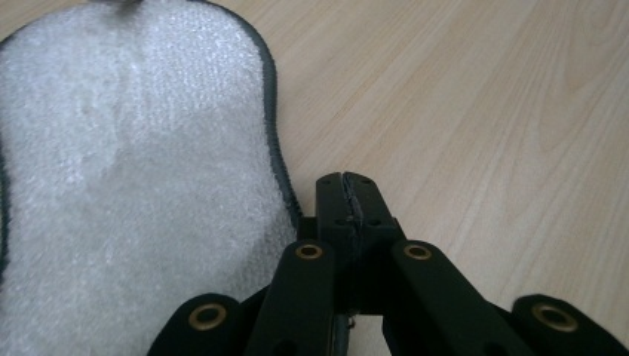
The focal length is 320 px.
- Where in the image can you see a white fleecy insole?
- (134, 184)
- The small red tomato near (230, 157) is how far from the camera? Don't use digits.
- Not in view
- Say the depth of the spot at (97, 172). Don't use digits.
- Twelve centimetres
